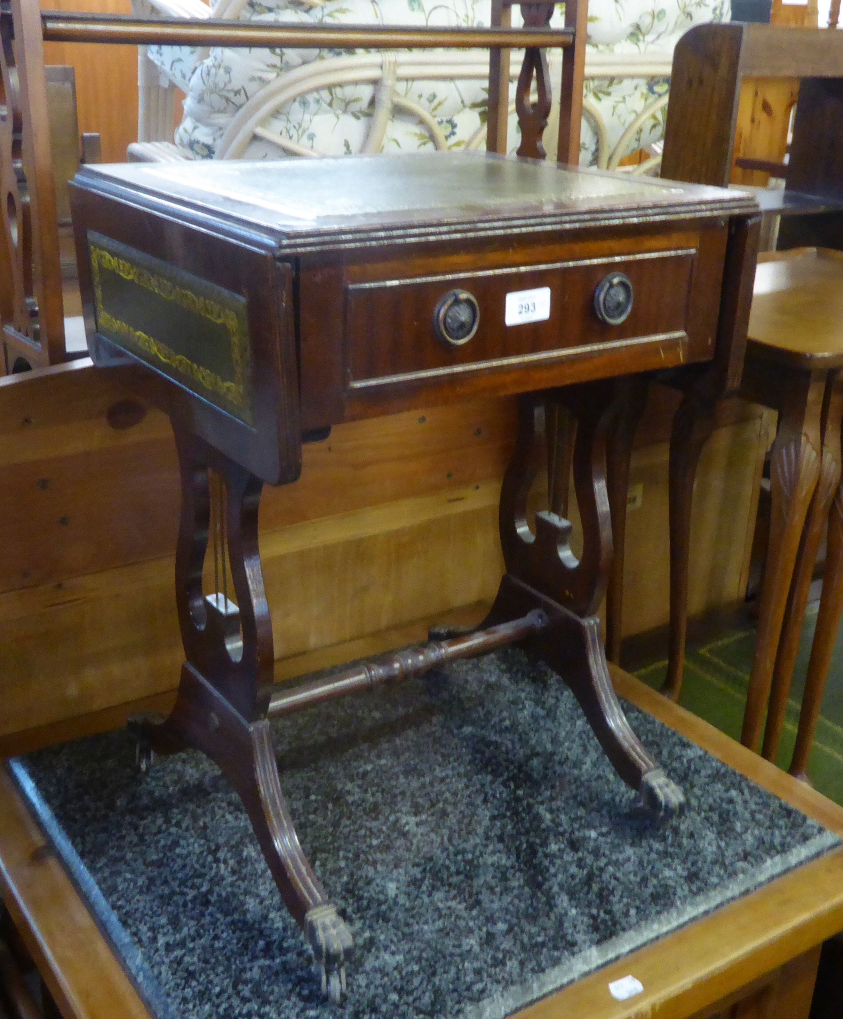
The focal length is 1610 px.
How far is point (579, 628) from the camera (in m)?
1.550
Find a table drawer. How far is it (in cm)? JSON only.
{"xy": [562, 306], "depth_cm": 125.7}
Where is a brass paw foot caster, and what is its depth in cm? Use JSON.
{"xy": [329, 949], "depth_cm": 126.9}
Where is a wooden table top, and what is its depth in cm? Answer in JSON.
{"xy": [407, 194], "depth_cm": 126.5}
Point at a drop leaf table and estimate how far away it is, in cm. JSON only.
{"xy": [377, 342], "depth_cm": 118.3}
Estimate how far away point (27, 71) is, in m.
1.363
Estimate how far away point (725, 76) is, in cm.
171.9
